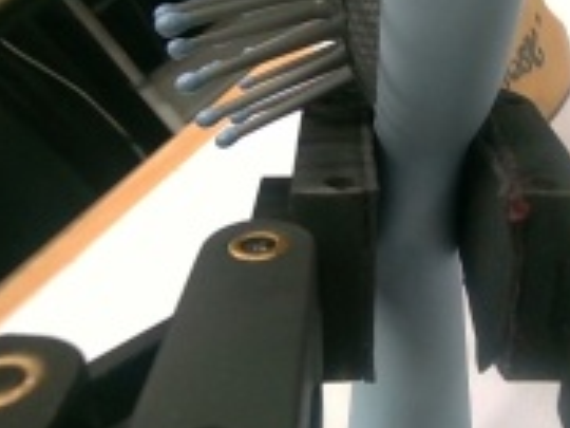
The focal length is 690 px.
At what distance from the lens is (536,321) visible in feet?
0.272

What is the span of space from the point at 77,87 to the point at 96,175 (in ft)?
0.709

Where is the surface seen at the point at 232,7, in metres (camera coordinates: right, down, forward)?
(-0.008, -0.031, 0.105)

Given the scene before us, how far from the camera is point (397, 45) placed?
0.085 m

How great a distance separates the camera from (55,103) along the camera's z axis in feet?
5.361

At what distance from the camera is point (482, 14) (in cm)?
7.9

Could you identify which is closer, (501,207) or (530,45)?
(501,207)

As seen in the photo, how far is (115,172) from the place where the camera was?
1.743m

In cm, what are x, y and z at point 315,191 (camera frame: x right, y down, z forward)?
(0.4, -0.3, 8.3)

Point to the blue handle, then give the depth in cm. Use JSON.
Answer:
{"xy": [419, 283], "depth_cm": 10.1}

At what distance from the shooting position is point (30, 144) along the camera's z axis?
1598mm

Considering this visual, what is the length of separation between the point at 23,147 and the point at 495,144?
1630 mm

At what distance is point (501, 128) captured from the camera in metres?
0.096

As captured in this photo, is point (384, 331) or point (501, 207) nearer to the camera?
point (501, 207)

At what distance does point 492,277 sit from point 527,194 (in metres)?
0.014

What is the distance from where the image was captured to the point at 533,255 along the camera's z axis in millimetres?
80

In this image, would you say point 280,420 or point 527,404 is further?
point 527,404
